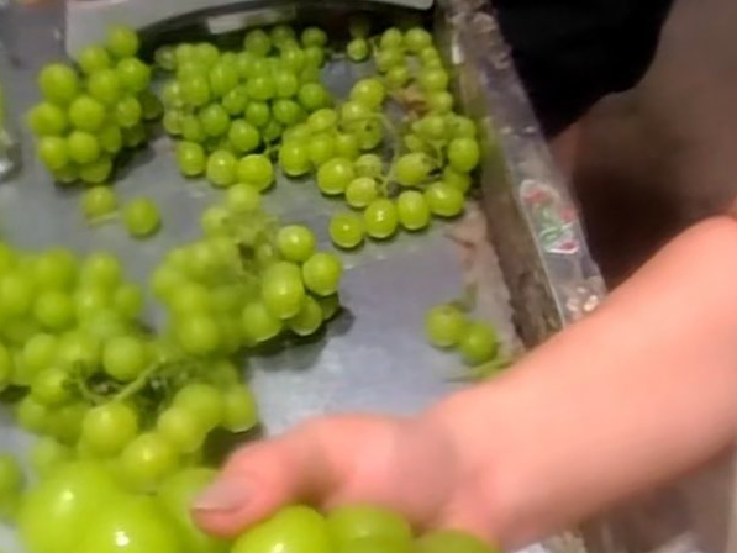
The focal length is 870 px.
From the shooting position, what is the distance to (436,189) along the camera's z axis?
0.668 m

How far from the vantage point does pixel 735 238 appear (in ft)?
1.161

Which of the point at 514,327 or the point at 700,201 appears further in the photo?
the point at 700,201

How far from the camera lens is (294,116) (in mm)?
718

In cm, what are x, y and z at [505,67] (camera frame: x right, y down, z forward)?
(10.4, -15.7, 65.8)

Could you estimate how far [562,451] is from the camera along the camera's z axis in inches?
11.49

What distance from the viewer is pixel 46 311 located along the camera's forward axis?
56.2cm

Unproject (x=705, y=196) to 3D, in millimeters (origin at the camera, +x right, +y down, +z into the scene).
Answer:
(771, -180, 1983)

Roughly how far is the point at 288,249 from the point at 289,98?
17.8cm

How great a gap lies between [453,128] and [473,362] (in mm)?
192

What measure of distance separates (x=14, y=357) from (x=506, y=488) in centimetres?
39.4

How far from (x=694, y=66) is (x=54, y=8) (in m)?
1.931

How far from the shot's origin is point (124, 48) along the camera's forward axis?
719mm

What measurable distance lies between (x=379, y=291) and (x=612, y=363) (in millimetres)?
325

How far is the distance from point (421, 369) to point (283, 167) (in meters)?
0.222

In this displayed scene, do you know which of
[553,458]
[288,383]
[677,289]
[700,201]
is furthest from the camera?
[700,201]

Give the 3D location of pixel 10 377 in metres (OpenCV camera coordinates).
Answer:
(-0.232, 0.066, 0.567)

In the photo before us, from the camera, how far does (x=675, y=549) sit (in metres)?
0.416

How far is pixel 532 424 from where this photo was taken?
290mm

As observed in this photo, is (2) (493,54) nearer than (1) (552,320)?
No

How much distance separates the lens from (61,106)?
676 millimetres

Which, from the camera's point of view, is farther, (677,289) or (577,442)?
(677,289)

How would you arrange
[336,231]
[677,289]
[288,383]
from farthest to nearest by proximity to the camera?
1. [336,231]
2. [288,383]
3. [677,289]
